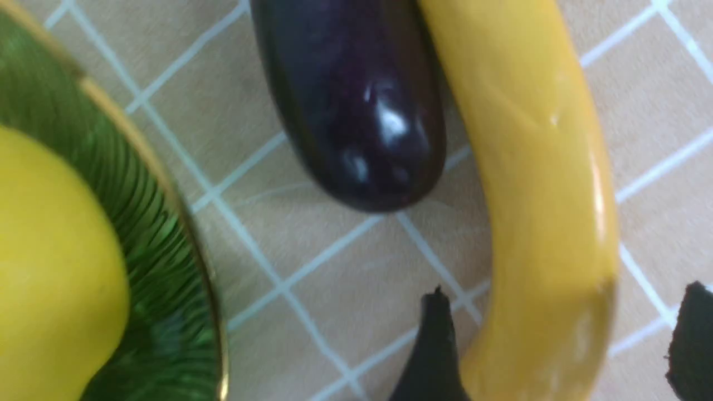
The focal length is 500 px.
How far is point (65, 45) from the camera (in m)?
0.182
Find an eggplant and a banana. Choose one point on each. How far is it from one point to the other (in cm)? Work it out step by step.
Eggplant: pixel (356, 94), depth ≈ 13.1 cm
Banana: pixel (546, 166), depth ≈ 13.2 cm
Difference in the image plane ≈ 5.3 cm
Depth difference = 13.2 − 13.1 = 0.1 cm
Straight-line distance = √(difference in the image plane² + depth difference²) = √(5.3² + 0.1²) = 5.3 cm
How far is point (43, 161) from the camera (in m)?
0.148
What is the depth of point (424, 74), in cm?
13.7
